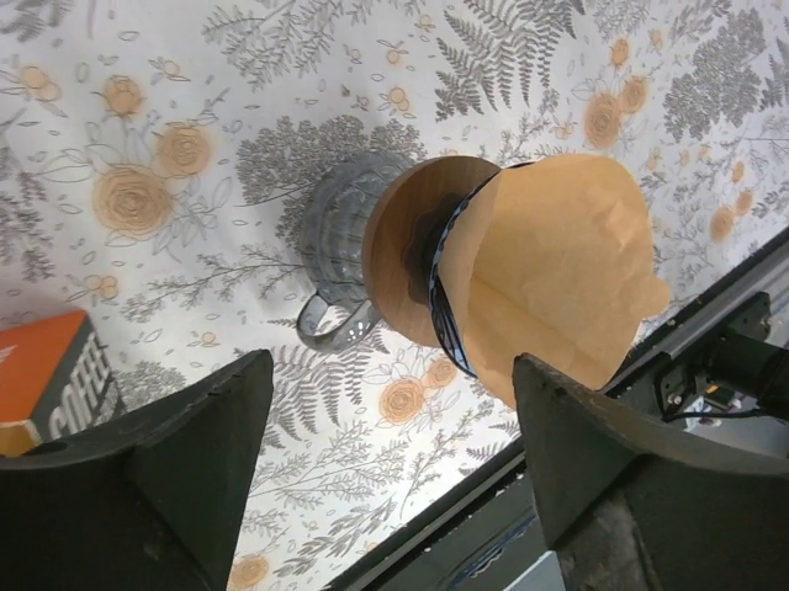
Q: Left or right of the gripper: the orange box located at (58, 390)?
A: Left
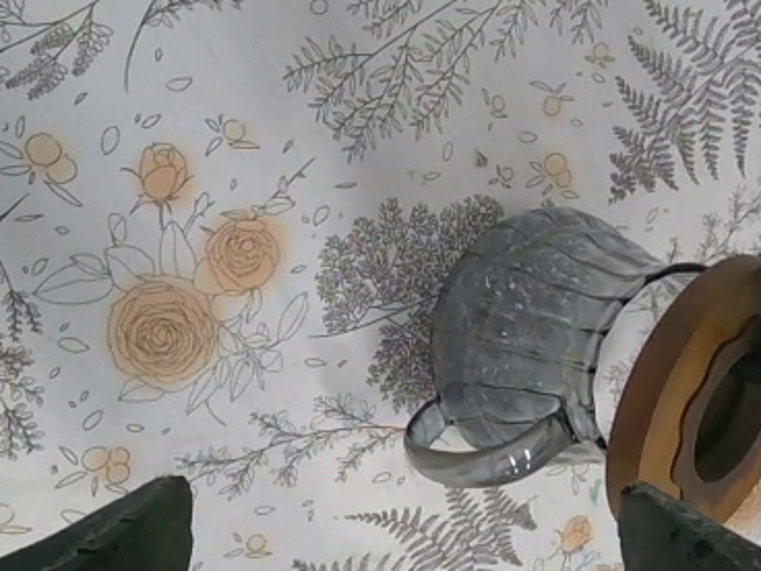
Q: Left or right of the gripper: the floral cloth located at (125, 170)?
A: Left
